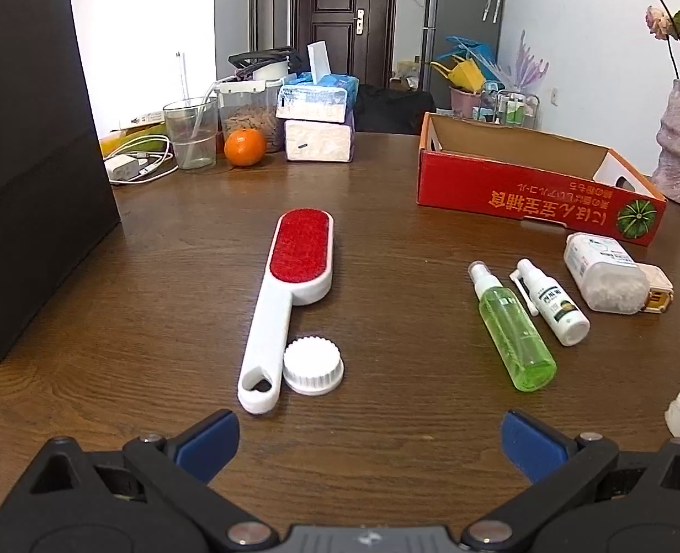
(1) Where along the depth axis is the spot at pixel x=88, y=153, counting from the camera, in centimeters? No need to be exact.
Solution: Around 39 centimeters.
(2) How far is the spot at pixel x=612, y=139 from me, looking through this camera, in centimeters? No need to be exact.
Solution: Around 124 centimeters.
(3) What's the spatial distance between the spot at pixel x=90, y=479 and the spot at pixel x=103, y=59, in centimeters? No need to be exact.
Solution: Around 338 centimeters.
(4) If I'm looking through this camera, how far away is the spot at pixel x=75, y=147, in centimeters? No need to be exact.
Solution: Around 37 centimeters.
